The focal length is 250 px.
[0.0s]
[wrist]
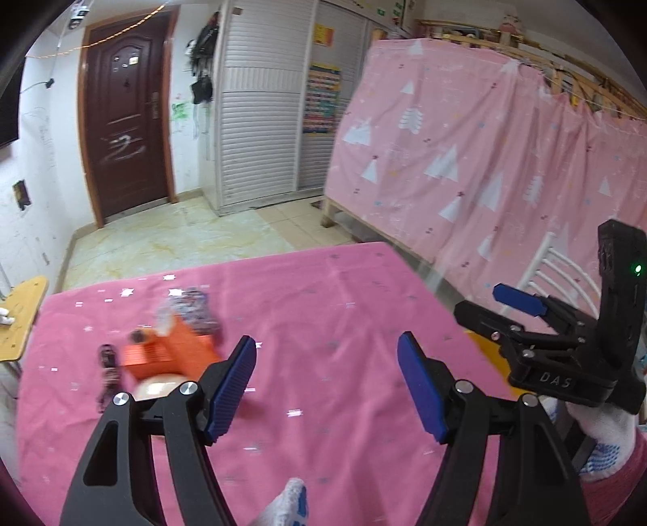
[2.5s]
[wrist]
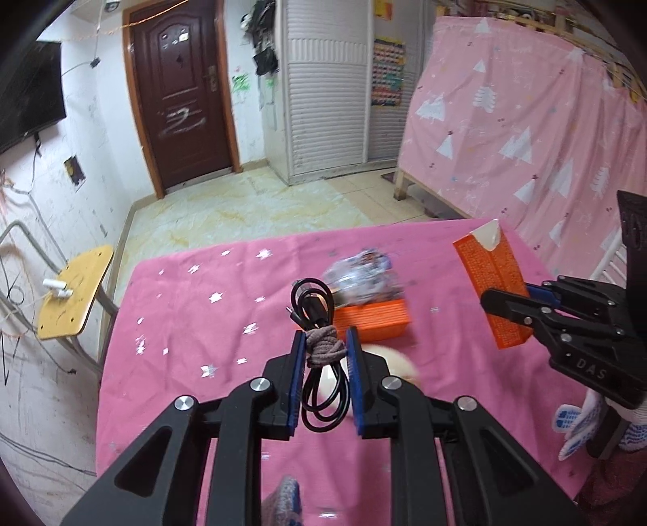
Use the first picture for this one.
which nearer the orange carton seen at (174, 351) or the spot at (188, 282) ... orange carton seen at (174, 351)
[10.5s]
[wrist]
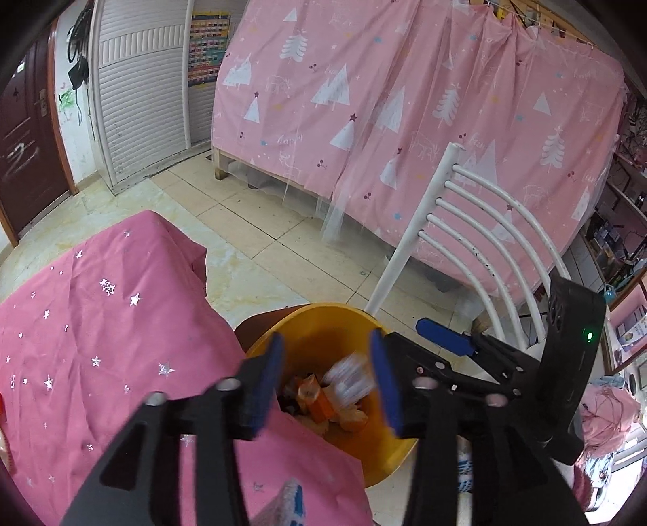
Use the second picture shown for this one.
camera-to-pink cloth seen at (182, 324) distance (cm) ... 21.2
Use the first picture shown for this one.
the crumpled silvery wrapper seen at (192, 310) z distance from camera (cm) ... 21.6
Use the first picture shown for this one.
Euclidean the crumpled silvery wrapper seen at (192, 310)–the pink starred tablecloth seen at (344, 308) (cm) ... 16.6
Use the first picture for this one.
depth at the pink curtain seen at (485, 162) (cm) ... 94.6
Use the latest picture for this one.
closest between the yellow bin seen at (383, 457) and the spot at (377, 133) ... yellow bin seen at (383, 457)
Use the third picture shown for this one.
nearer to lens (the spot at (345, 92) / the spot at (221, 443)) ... spot at (221, 443)
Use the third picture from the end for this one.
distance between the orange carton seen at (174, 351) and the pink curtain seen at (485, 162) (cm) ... 135.3
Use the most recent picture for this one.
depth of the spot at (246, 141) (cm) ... 122.6
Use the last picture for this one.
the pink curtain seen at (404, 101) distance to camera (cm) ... 78.2
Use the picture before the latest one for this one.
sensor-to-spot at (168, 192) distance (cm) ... 200.9
